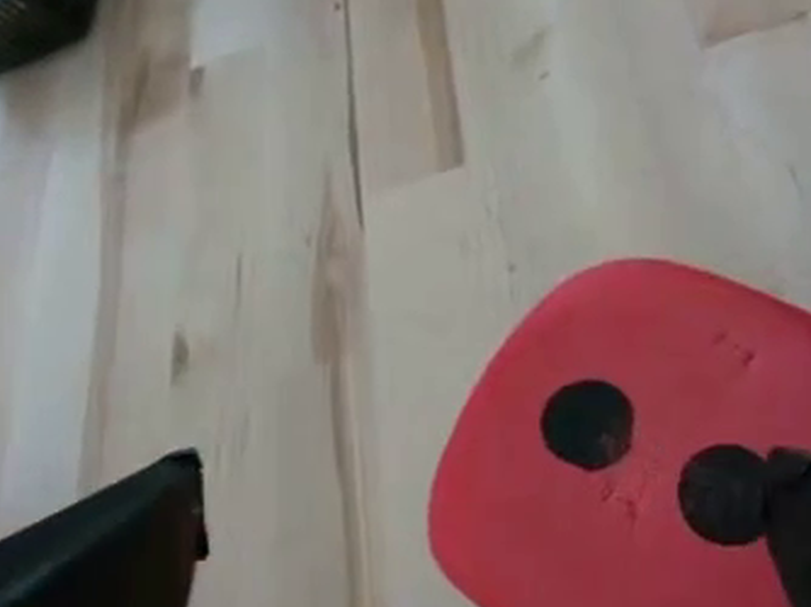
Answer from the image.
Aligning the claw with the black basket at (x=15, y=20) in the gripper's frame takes 226mm left and 76mm up.
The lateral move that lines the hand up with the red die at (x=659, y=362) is 35mm right.
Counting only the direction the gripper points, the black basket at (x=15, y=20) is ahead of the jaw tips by 355mm.
